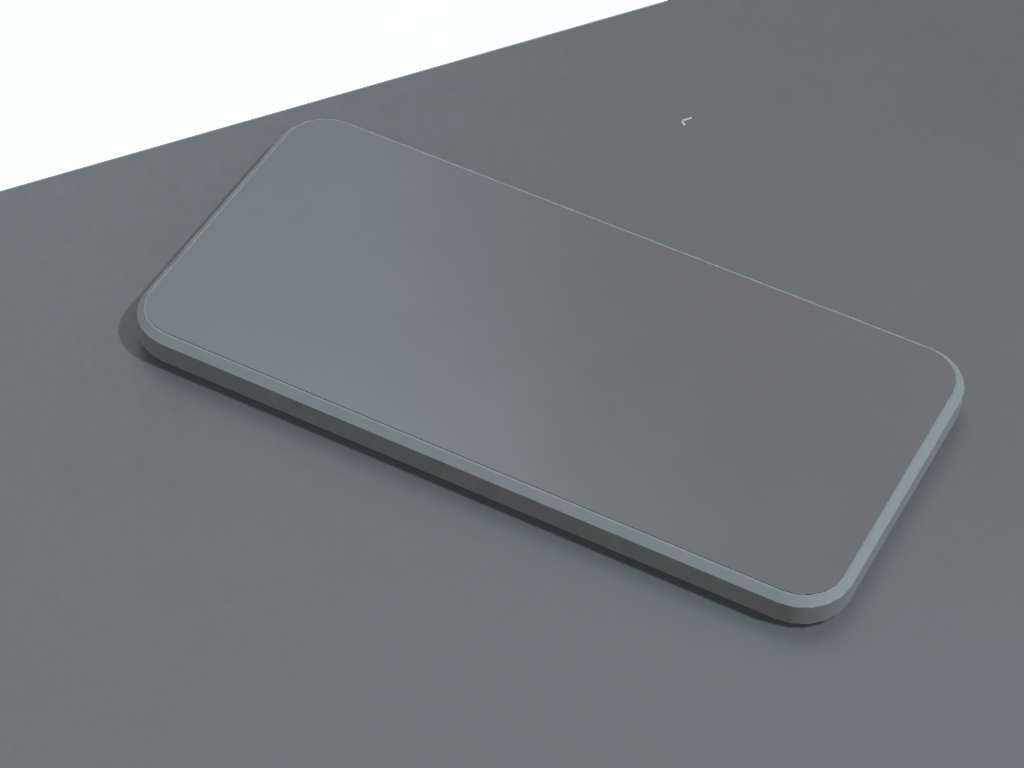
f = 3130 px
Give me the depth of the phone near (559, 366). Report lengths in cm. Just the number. 64.2
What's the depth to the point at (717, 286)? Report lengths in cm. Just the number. 66.0
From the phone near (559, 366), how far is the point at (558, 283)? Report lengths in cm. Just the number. 2.4
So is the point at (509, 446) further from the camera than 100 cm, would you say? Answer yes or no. no
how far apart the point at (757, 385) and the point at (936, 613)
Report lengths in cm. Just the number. 6.2
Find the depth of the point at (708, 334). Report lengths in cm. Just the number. 65.0
